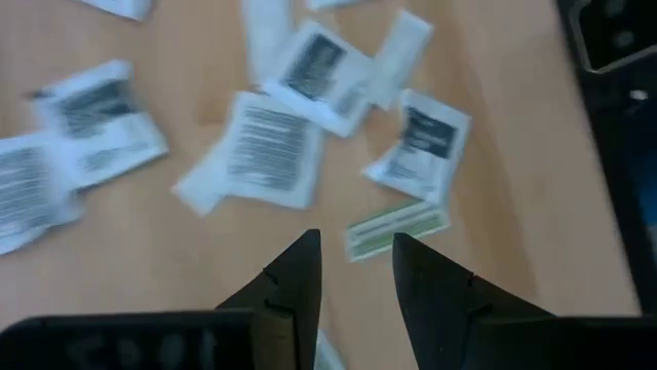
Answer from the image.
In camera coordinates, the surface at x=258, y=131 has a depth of 18.0 centimeters.
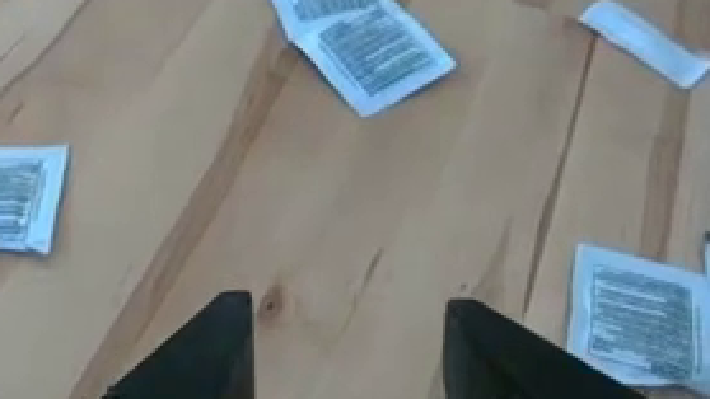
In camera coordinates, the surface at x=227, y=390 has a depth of 7.8 centimeters.
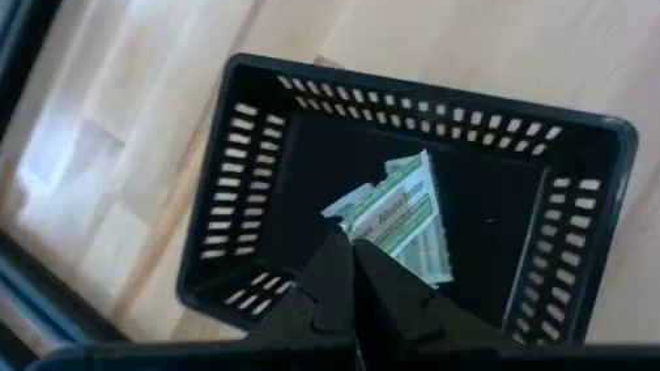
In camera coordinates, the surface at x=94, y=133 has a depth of 26.8 centimeters.
